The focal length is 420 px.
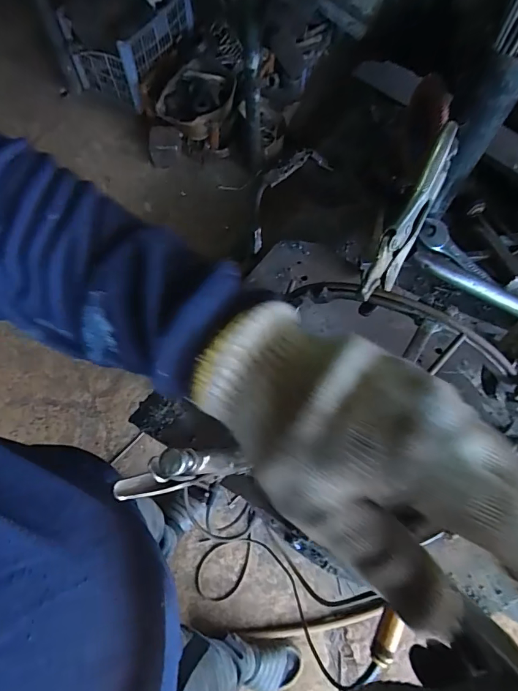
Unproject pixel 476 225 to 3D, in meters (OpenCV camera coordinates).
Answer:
(0.271, -0.150, 0.520)

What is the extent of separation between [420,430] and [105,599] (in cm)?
20.2

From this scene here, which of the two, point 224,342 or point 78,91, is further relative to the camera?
point 78,91

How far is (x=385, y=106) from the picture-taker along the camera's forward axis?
2.006ft

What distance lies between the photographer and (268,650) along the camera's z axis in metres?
1.007

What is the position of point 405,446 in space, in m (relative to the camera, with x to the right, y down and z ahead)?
(0.054, 0.037, 0.155)

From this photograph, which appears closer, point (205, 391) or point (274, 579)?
point (205, 391)

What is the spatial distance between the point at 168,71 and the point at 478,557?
181.2 centimetres

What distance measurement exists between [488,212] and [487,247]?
66 mm

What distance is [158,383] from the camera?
7.96 inches

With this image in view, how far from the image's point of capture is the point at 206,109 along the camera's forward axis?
4.802ft

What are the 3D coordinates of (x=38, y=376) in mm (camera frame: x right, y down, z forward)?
(-666, 94, 1258)

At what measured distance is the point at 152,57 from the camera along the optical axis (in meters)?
1.650

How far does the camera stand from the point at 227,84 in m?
1.531

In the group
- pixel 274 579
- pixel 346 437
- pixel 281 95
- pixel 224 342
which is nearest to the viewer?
pixel 346 437

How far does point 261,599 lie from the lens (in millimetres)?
1078

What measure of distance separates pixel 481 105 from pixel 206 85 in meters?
1.360

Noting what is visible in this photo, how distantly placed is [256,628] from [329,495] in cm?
110.2

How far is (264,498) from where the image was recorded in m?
0.373

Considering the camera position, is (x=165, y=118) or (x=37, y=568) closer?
(x=37, y=568)

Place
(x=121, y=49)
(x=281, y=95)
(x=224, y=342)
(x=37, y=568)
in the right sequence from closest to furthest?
(x=224, y=342), (x=37, y=568), (x=121, y=49), (x=281, y=95)

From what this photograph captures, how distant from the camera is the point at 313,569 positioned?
1112 mm

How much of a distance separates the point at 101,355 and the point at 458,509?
0.179 metres
